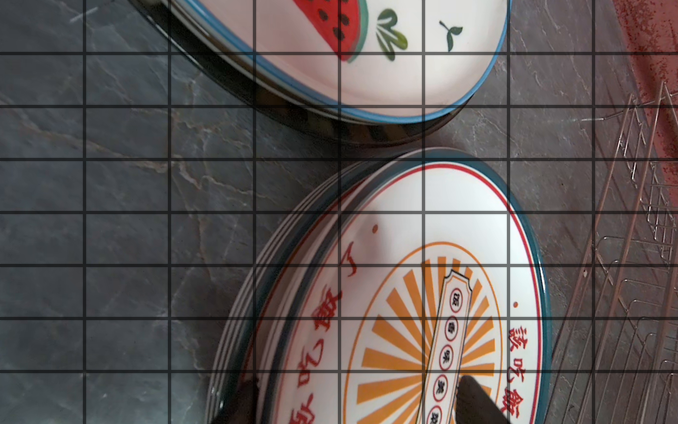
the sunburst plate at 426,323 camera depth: 15.3 cm
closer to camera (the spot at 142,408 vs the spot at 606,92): the spot at 142,408
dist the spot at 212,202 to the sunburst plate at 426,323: 10.7 cm
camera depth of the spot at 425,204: 14.6 cm
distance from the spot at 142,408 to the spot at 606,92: 46.5 cm
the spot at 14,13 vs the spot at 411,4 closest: the spot at 14,13
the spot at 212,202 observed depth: 13.4 cm
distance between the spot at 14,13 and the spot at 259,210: 9.3 cm
